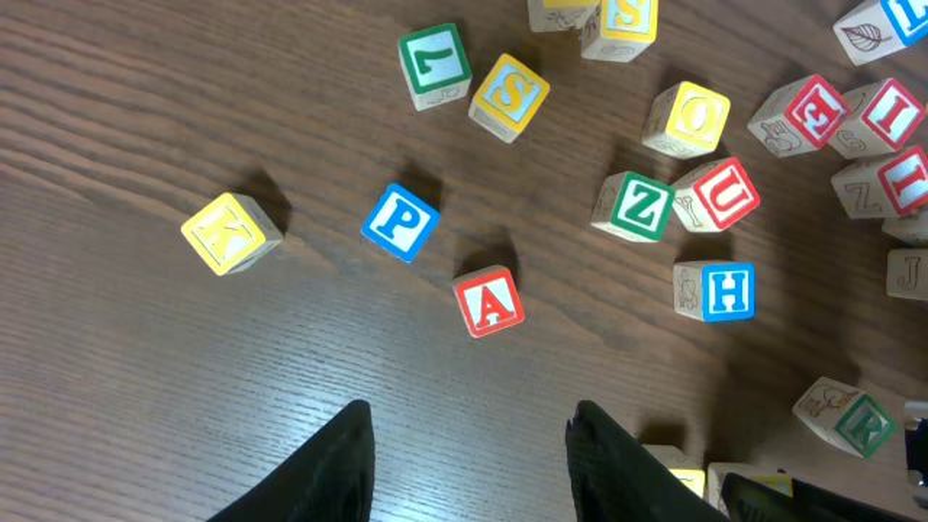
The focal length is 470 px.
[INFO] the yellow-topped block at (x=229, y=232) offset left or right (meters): 0.11 left
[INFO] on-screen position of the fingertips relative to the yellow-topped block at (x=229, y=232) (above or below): below
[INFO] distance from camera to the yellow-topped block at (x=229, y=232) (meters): 0.23
